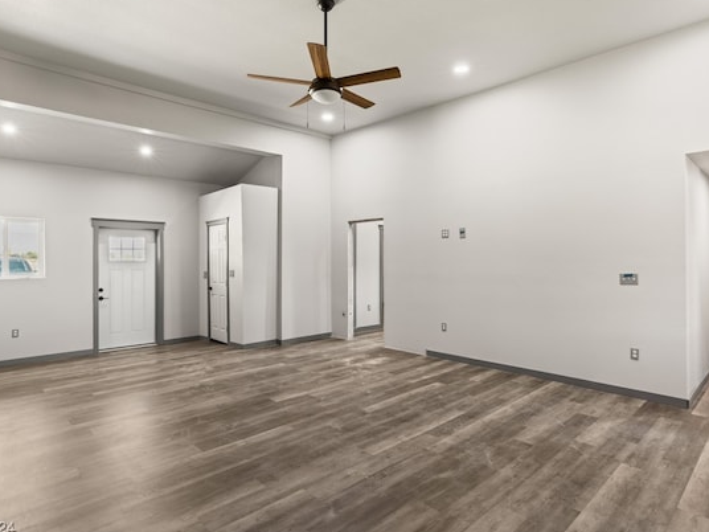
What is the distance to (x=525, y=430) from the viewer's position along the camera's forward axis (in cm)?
361

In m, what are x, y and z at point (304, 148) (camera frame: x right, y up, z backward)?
(-0.88, 2.10, -7.64)

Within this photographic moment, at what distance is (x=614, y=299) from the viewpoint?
4558mm

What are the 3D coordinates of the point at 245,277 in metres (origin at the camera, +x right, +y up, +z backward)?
(-1.78, -0.18, -7.02)

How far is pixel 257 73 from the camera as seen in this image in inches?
206

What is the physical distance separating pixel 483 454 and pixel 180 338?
6256 mm

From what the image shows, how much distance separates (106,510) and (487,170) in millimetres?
5278

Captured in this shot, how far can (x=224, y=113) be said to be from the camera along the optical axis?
6.51 m

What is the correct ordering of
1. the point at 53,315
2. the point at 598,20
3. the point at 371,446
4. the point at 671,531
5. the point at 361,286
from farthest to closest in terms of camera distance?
the point at 361,286
the point at 53,315
the point at 598,20
the point at 371,446
the point at 671,531

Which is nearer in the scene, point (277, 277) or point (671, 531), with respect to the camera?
point (671, 531)

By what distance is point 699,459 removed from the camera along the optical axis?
307cm

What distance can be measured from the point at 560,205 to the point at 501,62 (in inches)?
71.0

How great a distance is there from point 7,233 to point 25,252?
1.09 feet

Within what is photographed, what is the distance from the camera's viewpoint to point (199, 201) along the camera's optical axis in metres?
8.10

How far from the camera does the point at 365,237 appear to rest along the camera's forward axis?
8.53 metres

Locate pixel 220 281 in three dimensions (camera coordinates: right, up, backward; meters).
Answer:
(-2.37, -0.27, -7.58)

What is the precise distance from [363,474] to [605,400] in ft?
9.55

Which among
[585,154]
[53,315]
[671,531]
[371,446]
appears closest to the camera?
[671,531]

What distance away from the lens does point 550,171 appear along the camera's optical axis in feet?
16.6

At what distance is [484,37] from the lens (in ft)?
14.3

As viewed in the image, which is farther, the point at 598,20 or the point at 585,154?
the point at 585,154

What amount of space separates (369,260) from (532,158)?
412 cm

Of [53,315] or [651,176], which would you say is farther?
[53,315]
